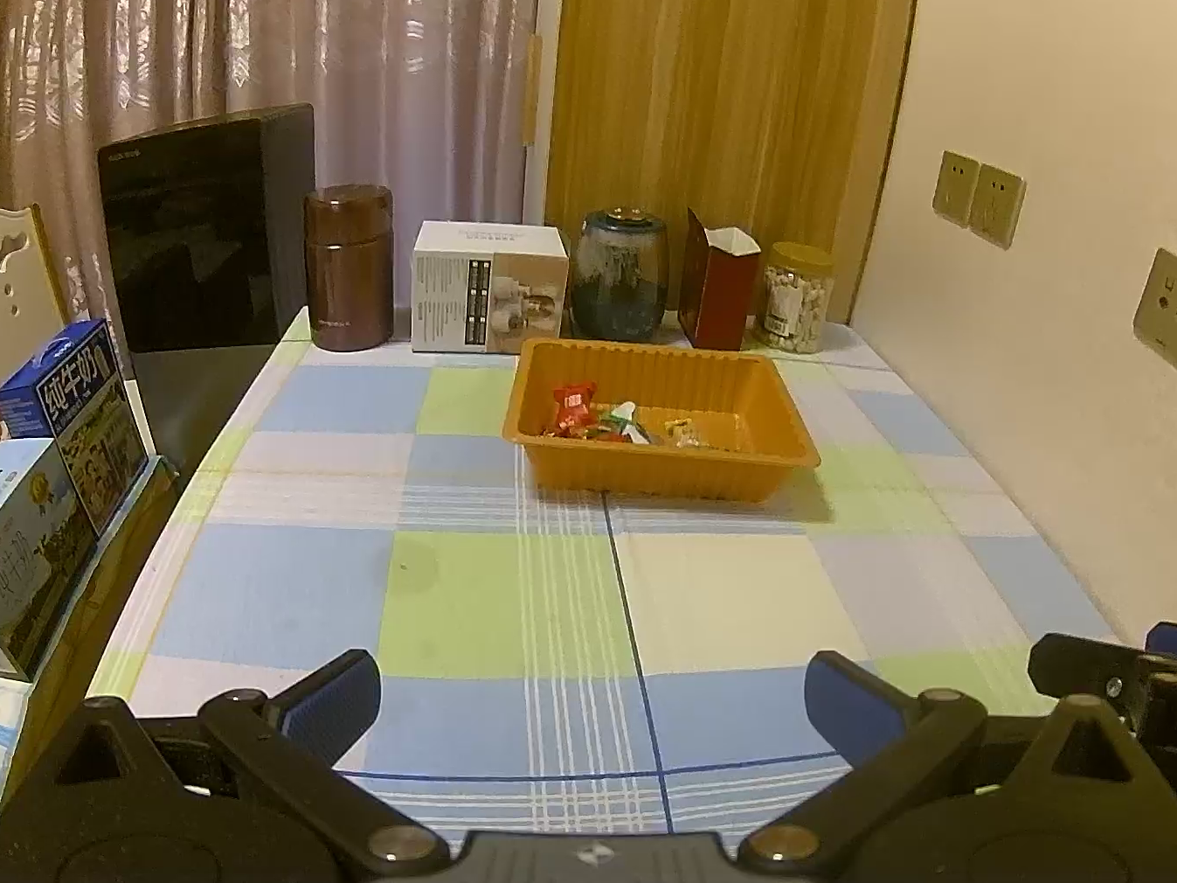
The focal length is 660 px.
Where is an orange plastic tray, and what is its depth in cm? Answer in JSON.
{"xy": [734, 395], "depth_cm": 71.1}
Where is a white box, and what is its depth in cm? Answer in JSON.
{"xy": [487, 285], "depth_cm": 73.6}
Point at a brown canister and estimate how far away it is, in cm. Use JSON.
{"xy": [346, 218], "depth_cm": 67.0}
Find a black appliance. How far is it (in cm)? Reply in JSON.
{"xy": [205, 202], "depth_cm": 80.0}
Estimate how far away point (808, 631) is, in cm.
47.0
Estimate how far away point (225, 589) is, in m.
0.44
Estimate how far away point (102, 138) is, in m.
1.21
